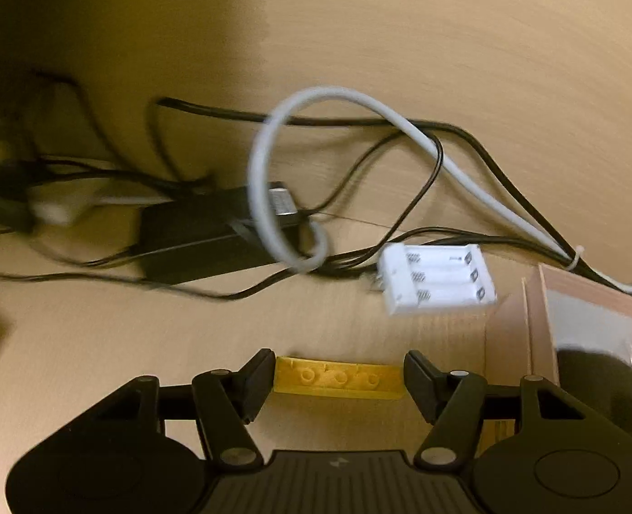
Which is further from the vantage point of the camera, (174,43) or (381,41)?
(174,43)

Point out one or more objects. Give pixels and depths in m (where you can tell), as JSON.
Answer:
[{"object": "box", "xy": [507, 334], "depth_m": 0.149}, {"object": "white battery holder", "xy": [436, 280], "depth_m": 0.183}, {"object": "grey cable", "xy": [261, 188]}]

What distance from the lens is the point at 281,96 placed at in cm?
21.2

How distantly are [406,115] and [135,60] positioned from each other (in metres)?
0.213

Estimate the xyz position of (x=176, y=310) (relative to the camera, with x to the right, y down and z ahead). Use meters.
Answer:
(-0.078, 0.029, 0.176)

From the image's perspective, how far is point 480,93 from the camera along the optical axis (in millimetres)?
175

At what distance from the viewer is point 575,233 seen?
21.0 centimetres

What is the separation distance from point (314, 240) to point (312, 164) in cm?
5.8

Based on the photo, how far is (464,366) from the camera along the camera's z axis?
6.37 inches

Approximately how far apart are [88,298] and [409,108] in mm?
233

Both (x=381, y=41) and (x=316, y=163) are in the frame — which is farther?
(x=316, y=163)

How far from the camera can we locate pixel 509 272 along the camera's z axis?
0.211 metres

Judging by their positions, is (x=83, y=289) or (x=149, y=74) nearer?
(x=83, y=289)

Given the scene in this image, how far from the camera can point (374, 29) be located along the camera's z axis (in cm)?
16.8

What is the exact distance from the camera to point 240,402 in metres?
0.089

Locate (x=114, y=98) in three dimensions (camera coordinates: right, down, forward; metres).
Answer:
(-0.178, -0.139, 0.233)

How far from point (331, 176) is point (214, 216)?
0.086m

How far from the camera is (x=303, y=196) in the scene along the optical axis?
23.8cm
